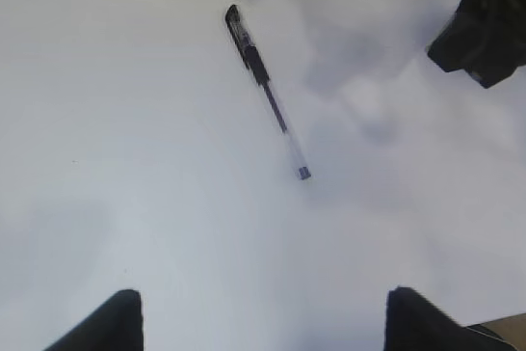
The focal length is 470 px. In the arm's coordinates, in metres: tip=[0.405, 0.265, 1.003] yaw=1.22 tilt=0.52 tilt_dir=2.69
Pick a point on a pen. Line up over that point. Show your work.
Pen: at (244, 43)
Where the gripper would land: (241, 288)
Gap right in the image ≈ -0.001 m
Gap up in the image ≈ 0.190 m
Image right, in the arm's axes = (cos(yaw), sin(yaw)) = (cos(1.22), sin(1.22)) = (0.344, 0.939)
Image up, in the arm's axes = (-sin(yaw), cos(yaw)) = (-0.939, 0.344)
Move = gap right * image right + gap up * image up = -0.001 * (0.344, 0.939) + 0.190 * (-0.939, 0.344) = (-0.179, 0.064) m
New position = tip + move = (0.405, 0.265) + (-0.179, 0.064) = (0.226, 0.329) m
Length of the move = sqrt((-0.179)^2 + 0.064^2) = 0.190 m
Lined up before moving (within 0.02 m)? 0.190 >= 0.02, so no
